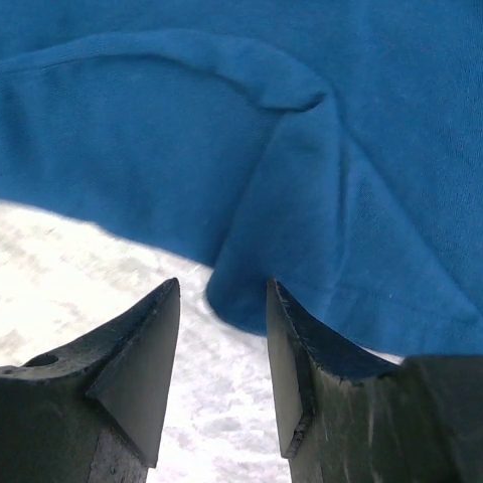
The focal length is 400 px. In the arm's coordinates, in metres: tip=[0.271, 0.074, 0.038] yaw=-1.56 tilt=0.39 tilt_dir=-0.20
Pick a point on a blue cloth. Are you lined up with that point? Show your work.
Blue cloth: at (349, 150)
Where the gripper would land: (219, 254)
Gap right in the picture ≈ 0.053 m
Gap up in the picture ≈ 0.043 m
Picture right, in the arm's axes = (cos(yaw), sin(yaw)) = (cos(-1.56), sin(-1.56)) = (0.011, -1.000)
Picture up, in the arm's axes = (-sin(yaw), cos(yaw)) = (1.000, 0.011)
Move = gap right · picture right + gap up · picture up = 0.053 · (0.011, -1.000) + 0.043 · (1.000, 0.011) = (0.044, -0.053) m
Target = tip + move = (0.271, 0.074) + (0.044, -0.053) = (0.315, 0.021) m
Length of the move = √(0.044² + (-0.053)²) = 0.069 m
Lined up (within 0.02 m)? 0.069 ≥ 0.02, so no
